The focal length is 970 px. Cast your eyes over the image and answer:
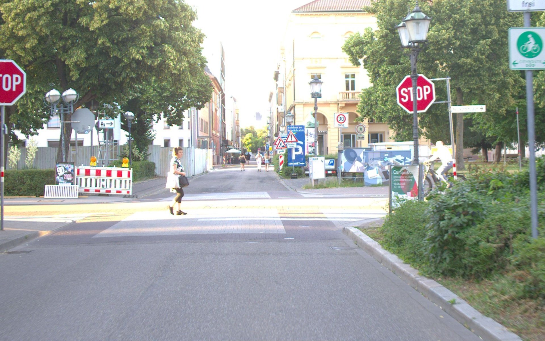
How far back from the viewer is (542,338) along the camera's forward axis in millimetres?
7644

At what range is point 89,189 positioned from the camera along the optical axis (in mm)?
36093

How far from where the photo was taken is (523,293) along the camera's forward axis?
8.74 metres

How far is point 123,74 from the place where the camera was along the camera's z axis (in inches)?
1492

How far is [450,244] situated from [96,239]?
372 inches

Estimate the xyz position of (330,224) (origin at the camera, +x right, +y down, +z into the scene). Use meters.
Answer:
(1.33, 1.26, 21.40)

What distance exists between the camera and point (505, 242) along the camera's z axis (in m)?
10.3

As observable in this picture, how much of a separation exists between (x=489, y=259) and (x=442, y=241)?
3.31 feet

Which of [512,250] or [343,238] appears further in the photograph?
[343,238]

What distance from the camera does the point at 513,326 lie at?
816 cm

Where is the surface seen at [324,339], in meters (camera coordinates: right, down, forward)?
(0.45, 1.44, 8.15)

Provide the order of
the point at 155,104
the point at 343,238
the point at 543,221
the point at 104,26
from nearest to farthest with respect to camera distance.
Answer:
the point at 543,221 < the point at 343,238 < the point at 104,26 < the point at 155,104

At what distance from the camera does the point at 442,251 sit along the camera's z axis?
11.1 meters

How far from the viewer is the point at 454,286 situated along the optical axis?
34.9 feet

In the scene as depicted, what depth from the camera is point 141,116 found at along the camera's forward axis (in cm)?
5274

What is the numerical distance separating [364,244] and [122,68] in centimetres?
2238

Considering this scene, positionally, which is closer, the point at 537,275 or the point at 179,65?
the point at 537,275

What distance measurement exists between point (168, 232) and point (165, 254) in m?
4.35

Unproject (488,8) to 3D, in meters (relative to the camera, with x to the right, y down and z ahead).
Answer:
(11.04, -7.96, 49.35)

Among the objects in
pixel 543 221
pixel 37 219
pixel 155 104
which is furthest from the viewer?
pixel 155 104

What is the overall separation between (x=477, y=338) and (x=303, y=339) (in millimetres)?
1456

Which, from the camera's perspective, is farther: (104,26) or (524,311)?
(104,26)

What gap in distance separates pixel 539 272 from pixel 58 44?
33.7m
